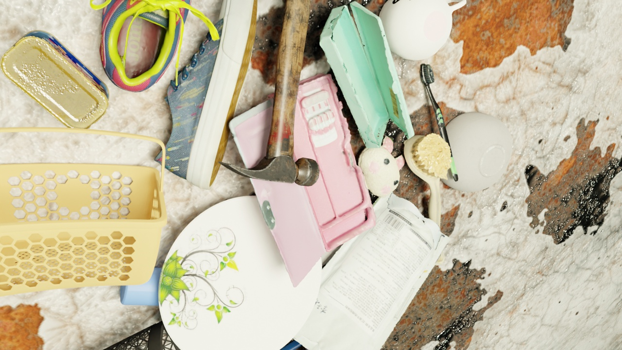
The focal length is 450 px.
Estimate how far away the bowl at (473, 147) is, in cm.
72.2
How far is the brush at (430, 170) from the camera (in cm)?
72.6
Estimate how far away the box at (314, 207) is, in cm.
58.4
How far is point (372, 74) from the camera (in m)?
0.523
